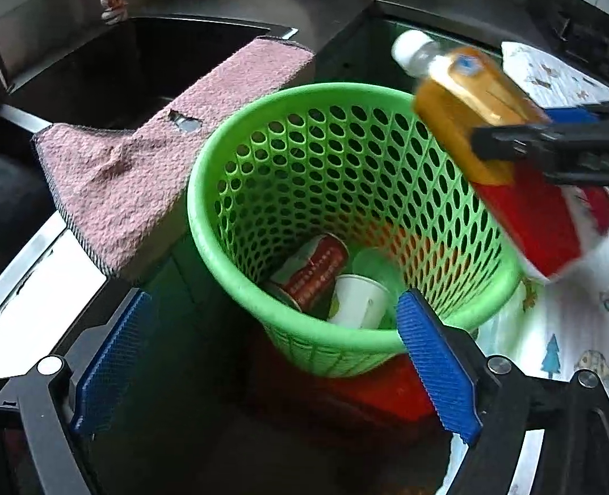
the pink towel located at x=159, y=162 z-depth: 0.29 m
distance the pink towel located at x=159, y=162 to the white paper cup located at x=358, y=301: 0.26 m
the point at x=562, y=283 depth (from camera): 0.22 m
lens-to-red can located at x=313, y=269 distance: 0.42 m
